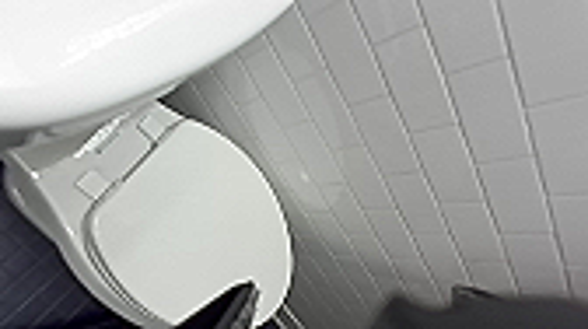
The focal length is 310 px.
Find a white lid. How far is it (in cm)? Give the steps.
Position in the image: (187, 232)
Edge pixels: (143, 302), (264, 181)
Size in the image = √((264 − 143)² + (302 − 181)²) = 171 px
Physical size ≈ 33.0 cm
Depth = focal length × physical size / size in the image = 310 × 33.0 / 171 = 59.8 cm
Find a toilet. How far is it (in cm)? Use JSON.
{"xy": [145, 194], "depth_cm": 51.6}
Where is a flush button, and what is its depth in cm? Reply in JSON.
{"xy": [92, 183], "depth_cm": 48.6}
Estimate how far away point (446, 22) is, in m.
0.38
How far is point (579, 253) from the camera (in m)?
0.49
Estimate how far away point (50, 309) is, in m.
0.78
